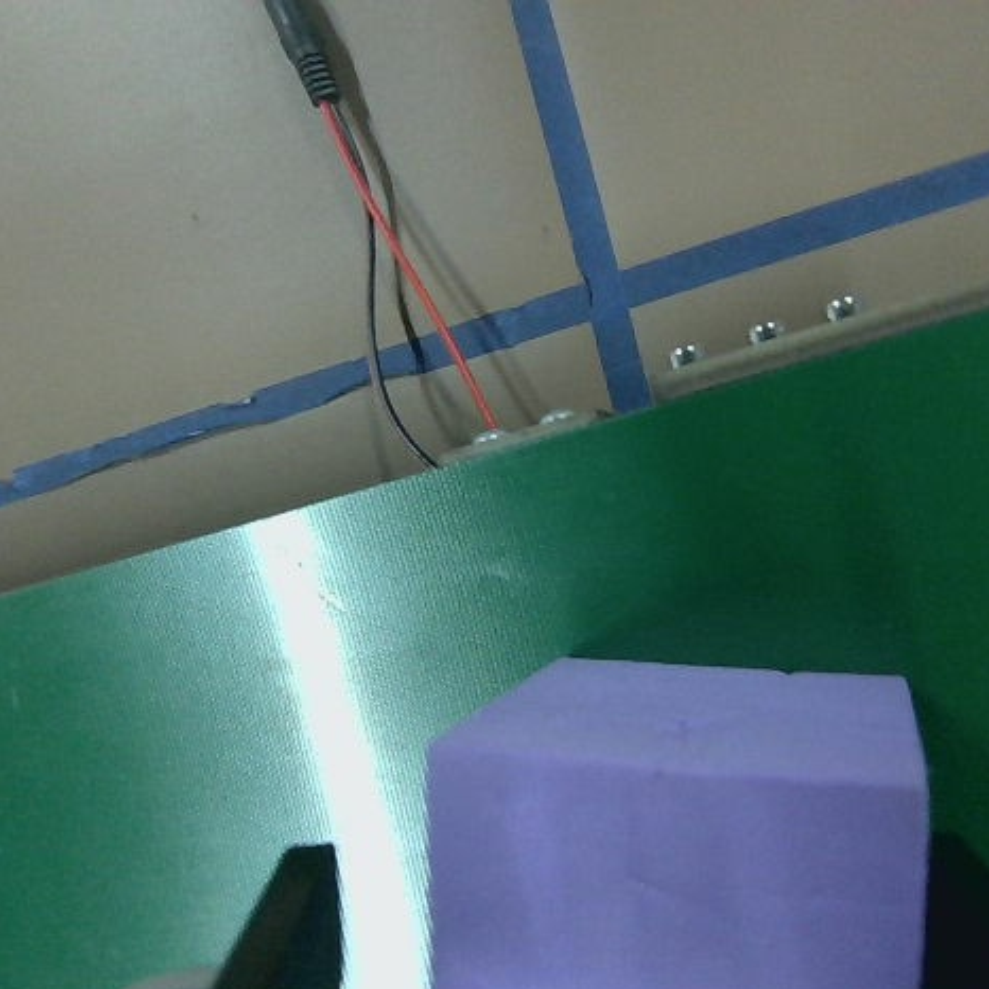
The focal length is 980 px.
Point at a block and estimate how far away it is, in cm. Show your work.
Position in the image: (680, 852)
Opposite edges: (429, 839), (930, 839)
Size in the image = 930 - 429 = 501 px
Real size ≈ 6.3 cm
Depth = focal length × real size / size in the image = 980 × 6.3 / 501 = 12.3 cm
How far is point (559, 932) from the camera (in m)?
0.126
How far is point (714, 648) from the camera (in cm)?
17.2
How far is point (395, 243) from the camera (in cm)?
26.5
